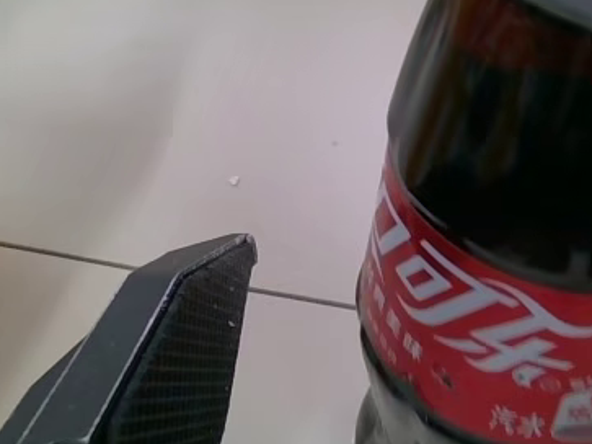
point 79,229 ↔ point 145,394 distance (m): 0.167
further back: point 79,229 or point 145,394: point 79,229
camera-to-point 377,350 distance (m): 0.093
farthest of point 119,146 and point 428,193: point 119,146
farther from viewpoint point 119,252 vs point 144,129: point 144,129
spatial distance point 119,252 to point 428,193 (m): 0.158
